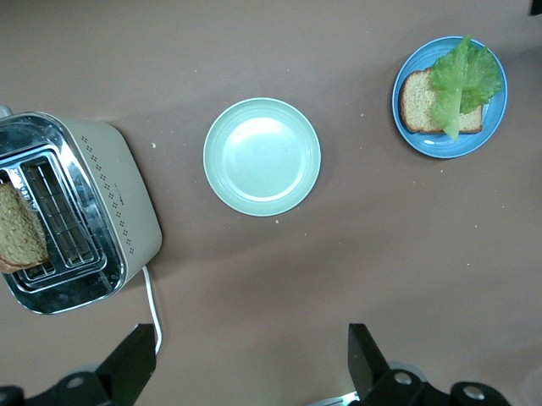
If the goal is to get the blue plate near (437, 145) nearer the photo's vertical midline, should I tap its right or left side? right
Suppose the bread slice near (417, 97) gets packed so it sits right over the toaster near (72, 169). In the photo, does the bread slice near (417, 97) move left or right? left
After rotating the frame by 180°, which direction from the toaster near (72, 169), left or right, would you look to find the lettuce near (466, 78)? left
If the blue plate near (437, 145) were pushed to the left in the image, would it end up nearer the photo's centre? yes
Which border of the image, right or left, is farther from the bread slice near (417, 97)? left
